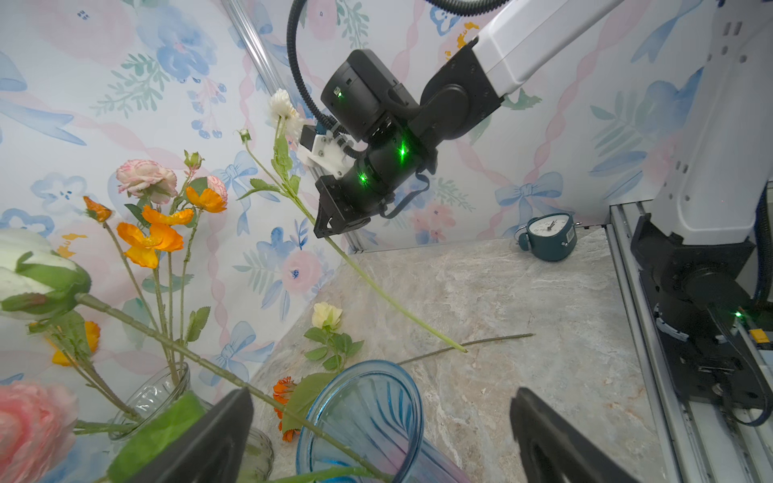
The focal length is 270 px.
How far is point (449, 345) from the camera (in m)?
0.478
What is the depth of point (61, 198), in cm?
44.7
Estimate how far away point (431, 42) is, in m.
0.562
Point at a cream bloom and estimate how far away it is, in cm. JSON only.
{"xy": [326, 317], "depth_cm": 64.3}
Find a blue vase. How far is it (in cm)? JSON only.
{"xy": [366, 409], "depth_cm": 23.5}
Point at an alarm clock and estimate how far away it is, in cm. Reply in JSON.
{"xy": [548, 235], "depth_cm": 51.7}
